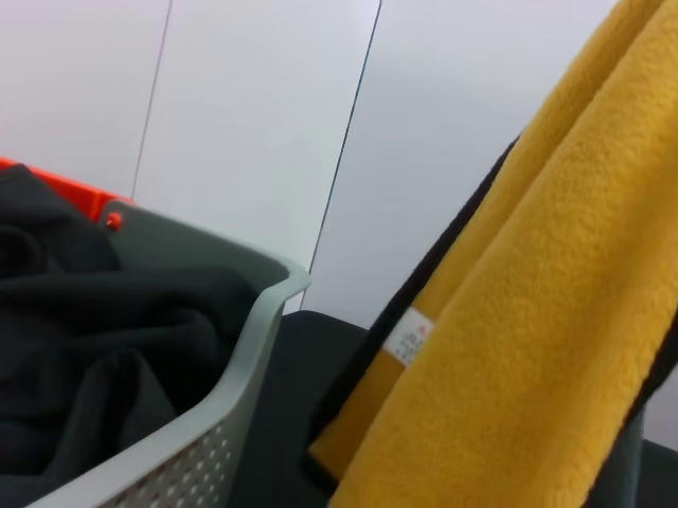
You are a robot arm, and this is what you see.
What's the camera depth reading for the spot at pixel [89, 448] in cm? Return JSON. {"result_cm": 18}
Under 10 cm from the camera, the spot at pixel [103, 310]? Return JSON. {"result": false}
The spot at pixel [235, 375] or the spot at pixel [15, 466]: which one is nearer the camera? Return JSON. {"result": "spot at pixel [15, 466]"}
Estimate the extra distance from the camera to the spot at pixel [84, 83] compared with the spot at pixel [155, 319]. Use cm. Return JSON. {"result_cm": 22}
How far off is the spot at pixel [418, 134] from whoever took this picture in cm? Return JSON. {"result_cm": 82}
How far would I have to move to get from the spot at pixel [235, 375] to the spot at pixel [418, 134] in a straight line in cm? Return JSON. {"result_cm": 64}
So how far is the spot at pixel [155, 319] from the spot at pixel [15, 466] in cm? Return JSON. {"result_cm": 7}
